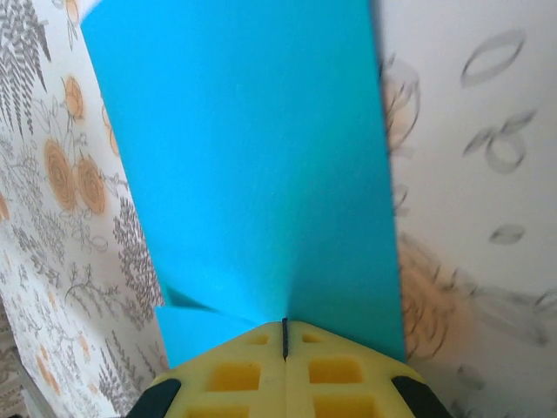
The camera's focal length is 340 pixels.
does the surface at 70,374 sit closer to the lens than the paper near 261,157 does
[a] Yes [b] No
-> b
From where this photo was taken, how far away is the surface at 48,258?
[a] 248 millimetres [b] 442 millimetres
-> a
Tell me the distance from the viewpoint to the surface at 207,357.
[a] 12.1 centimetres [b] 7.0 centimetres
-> b
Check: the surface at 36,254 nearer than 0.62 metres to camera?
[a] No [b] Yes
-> b
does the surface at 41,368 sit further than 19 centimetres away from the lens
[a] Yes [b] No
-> a
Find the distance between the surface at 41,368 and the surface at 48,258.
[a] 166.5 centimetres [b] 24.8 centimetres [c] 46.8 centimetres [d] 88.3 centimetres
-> b
